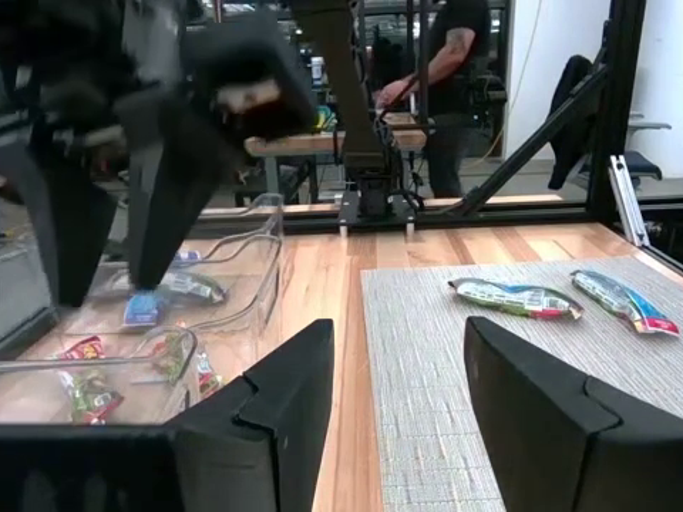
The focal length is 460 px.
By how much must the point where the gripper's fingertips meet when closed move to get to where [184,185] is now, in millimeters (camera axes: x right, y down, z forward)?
(-82, -50, 93)

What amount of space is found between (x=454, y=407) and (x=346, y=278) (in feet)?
0.876

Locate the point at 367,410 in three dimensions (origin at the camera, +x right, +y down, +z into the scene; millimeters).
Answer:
(21, 122, 363)

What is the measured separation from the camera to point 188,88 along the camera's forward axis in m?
0.193

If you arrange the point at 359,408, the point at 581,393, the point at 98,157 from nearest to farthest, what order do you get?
the point at 581,393, the point at 98,157, the point at 359,408

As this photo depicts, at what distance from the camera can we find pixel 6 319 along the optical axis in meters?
0.501

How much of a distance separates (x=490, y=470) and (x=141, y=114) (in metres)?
0.291

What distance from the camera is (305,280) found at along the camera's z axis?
59.3 cm

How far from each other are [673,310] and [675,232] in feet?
1.097

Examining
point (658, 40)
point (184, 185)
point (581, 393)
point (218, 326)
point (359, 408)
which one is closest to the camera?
point (581, 393)

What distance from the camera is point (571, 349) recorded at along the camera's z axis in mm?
413

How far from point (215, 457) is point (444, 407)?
1.128 ft

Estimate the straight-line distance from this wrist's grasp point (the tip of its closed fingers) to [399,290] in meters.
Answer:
0.443

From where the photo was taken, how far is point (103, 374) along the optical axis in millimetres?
405

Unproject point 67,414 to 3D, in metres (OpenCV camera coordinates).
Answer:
(-0.219, 0.127, 0.373)

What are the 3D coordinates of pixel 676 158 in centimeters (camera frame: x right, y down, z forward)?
(227.1, -66.1, 300.4)

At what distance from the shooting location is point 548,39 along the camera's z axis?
10.959 feet

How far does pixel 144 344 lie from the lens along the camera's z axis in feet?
1.543

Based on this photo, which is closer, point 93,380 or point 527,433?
point 527,433

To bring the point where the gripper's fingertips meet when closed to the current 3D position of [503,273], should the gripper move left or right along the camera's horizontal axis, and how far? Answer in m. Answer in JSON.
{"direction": "right", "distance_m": 0.188}

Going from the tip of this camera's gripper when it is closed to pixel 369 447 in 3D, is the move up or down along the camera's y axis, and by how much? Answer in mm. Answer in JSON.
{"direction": "down", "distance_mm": 117}

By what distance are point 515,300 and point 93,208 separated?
0.390 m

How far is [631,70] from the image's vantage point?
0.637 m

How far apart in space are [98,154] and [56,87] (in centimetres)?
3.3

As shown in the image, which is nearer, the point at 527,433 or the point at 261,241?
the point at 527,433

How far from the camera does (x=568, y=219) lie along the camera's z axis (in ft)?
2.408

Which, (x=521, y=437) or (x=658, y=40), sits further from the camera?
(x=658, y=40)
